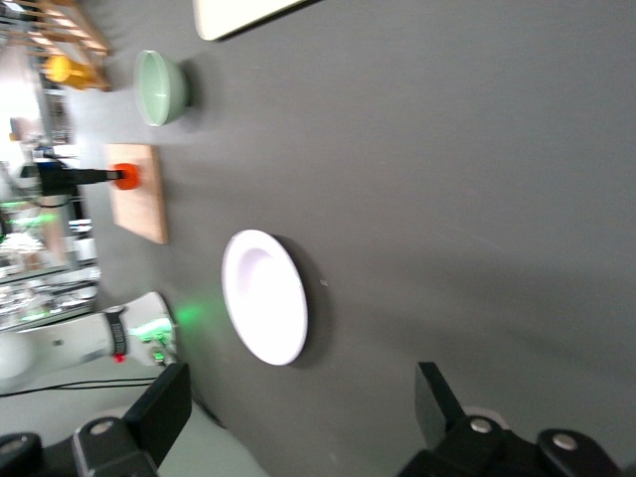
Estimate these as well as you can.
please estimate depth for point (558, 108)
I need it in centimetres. About 30.4cm.
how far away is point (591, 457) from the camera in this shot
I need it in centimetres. About 9.0cm.
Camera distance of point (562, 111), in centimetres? About 30.3cm.
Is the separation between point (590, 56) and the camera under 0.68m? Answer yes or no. Yes.
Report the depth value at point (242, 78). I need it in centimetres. About 59.5cm.
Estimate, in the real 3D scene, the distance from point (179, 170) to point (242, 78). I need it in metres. About 0.307m.
